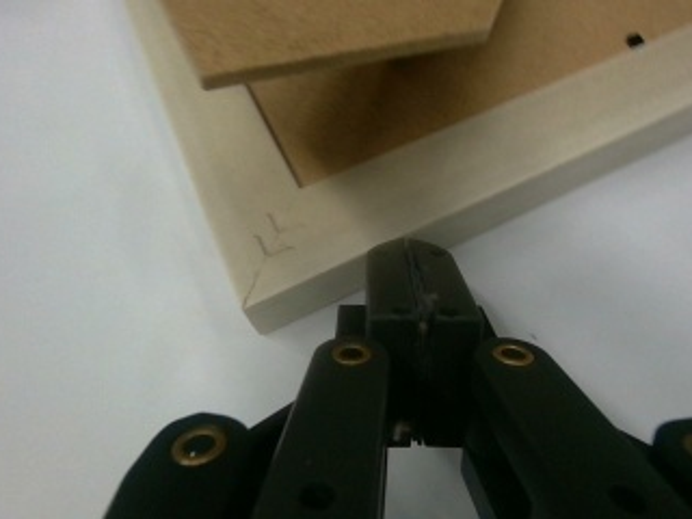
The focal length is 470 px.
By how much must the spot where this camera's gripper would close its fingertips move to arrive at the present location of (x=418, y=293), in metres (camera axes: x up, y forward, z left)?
(0.000, -0.025, -0.002)

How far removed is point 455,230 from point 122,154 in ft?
0.35

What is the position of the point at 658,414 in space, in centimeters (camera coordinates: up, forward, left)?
(-3.9, 11.4, -7.8)

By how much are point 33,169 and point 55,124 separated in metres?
0.02

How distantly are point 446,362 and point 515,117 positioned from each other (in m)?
0.10

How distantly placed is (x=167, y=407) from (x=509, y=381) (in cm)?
8.6

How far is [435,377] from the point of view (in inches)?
3.13

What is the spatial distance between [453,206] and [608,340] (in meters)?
0.06

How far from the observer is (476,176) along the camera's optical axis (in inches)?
5.27

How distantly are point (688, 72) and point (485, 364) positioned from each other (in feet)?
0.48

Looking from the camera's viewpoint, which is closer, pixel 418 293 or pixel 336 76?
pixel 418 293

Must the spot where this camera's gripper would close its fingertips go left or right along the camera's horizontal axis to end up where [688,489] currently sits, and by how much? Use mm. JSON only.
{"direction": "right", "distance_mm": 27}

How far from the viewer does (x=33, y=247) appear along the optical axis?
134 mm

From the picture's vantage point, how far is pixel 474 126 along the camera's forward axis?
15.0 centimetres

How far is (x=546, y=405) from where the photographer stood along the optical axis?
6.1 cm

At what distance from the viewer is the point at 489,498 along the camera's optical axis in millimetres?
67

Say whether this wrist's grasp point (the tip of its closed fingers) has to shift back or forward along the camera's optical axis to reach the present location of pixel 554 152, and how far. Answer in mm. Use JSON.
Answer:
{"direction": "forward", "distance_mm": 32}

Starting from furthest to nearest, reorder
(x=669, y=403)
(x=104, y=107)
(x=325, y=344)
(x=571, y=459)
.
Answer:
(x=104, y=107) → (x=669, y=403) → (x=325, y=344) → (x=571, y=459)

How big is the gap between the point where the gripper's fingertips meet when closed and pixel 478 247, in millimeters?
33

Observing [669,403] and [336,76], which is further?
[336,76]

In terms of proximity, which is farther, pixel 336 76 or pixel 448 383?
pixel 336 76

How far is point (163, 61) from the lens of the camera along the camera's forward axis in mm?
169

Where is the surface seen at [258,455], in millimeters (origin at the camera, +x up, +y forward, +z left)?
(-26, 62, 11)

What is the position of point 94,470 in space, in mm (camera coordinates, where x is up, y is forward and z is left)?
(-49, 110, 59)

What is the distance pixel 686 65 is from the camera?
155 mm

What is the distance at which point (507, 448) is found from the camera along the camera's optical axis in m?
0.06

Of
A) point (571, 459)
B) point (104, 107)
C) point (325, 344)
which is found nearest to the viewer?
point (571, 459)
